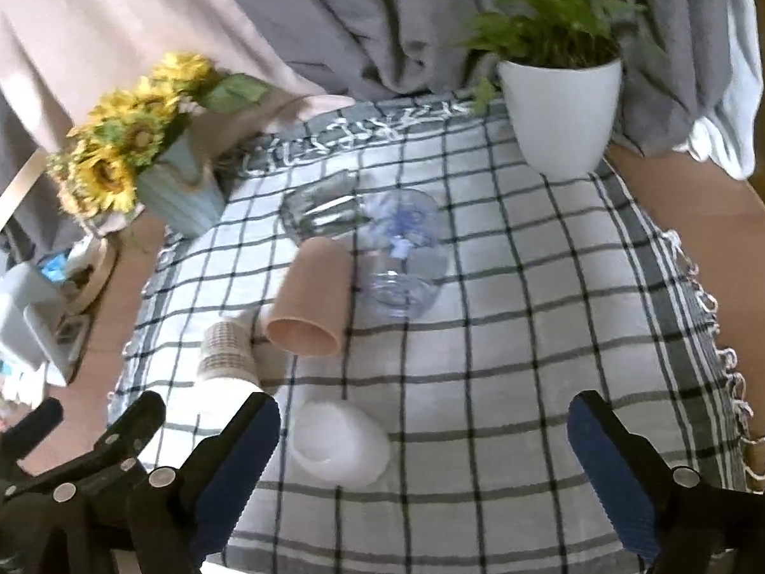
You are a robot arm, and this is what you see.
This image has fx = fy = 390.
If things can only be pushed rightward in the camera's view, which of the white potted plant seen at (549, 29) or the white cup seen at (337, 443) should be pushed to widen the gap between them?
Answer: the white potted plant
Suppose the tan cup seen at (302, 296) is pushed on its left side, camera view. Does it slide toward the white potted plant?
Answer: yes
Suppose the image is a map with north at the top. Is the tan cup seen at (302, 296) north of the white potted plant?
Answer: no
If a horizontal line swept up the image from its bottom edge, which would it touch first, the white potted plant or the white cup seen at (337, 443)?
Answer: the white cup
